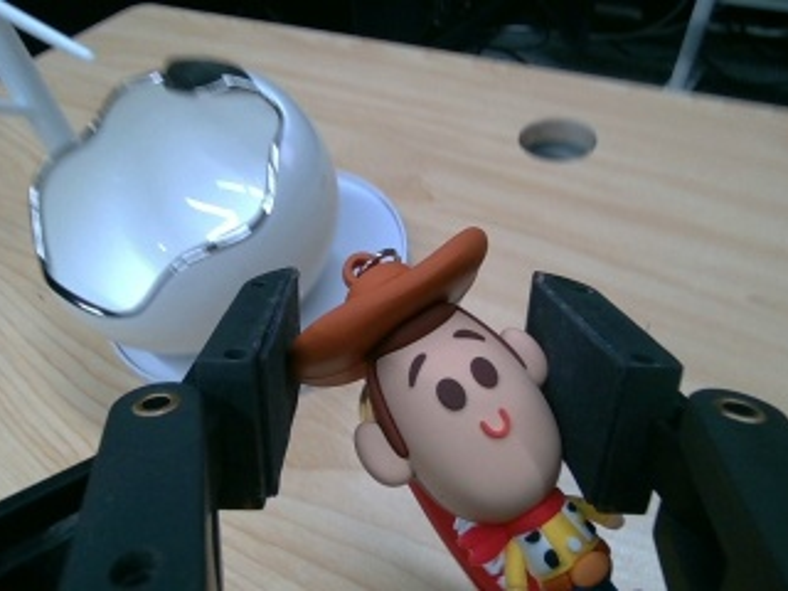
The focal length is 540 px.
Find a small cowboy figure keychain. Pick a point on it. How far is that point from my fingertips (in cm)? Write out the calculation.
Where the fingertips would meet: pixel (413, 326), depth ≈ 11.2 cm
Small cowboy figure keychain: pixel (456, 437), depth ≈ 8.3 cm
Ahead = object depth − fingertip depth = 8.3 − 11.2 = -2.9 cm
Right of the fingertips ≈ 0.5 cm
Down from the fingertips ≈ 1.6 cm
Straight-line distance = √(ahead² + right² + down²) = √((-2.9)² + 0.5² + 1.6²) = 3.3 cm
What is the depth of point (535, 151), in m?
0.364
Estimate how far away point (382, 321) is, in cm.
9.1
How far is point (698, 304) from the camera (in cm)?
25.3
